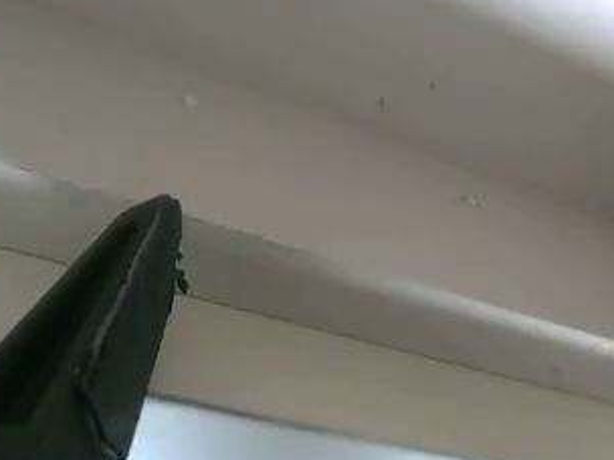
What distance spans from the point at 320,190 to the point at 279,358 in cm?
5.6

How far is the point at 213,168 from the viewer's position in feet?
0.566

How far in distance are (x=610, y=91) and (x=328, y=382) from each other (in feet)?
0.605

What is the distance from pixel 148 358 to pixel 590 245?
0.172m

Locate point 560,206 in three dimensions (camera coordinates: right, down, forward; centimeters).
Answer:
(10.4, -1.0, 26.1)

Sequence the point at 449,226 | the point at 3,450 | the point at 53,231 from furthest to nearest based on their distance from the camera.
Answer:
the point at 449,226 → the point at 53,231 → the point at 3,450

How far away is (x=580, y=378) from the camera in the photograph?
16.5cm

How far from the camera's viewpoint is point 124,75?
8.24 inches

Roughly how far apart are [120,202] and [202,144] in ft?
0.167

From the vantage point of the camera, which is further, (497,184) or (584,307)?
(497,184)

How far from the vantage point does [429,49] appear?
0.247 metres

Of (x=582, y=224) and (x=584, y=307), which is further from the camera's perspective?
(x=582, y=224)

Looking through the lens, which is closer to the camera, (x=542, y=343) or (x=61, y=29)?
(x=542, y=343)

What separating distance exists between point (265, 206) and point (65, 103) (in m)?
0.058

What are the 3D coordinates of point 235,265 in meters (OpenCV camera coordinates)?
(-0.015, 0.008, 0.150)

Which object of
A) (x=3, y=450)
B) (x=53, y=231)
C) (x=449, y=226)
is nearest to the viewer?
(x=3, y=450)

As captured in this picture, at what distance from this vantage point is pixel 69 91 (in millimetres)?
183

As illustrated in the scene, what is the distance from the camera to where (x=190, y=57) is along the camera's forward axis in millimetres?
246

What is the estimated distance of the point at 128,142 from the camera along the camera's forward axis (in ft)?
0.549

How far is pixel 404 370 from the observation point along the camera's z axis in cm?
15.4

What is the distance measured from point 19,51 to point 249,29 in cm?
7.9

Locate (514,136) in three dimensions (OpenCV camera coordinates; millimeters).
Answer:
(84, -38, 261)

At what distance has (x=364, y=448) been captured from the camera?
133 mm
